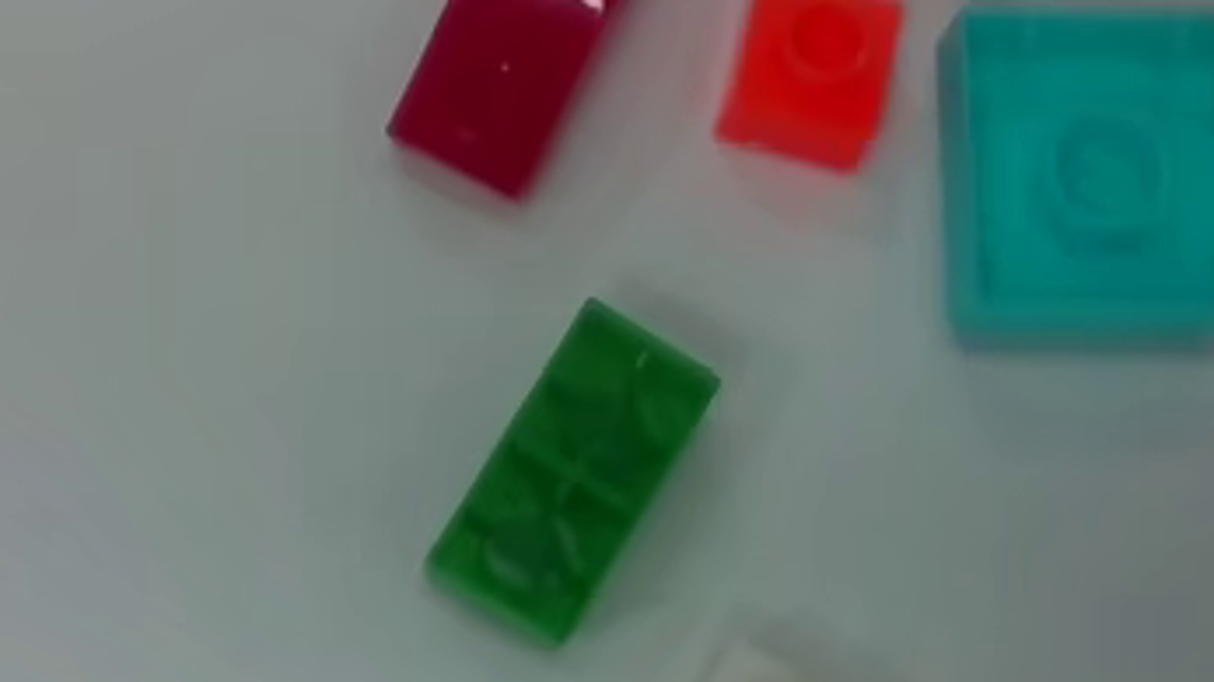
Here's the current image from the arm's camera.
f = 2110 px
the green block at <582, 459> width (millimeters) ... 16
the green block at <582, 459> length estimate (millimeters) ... 32
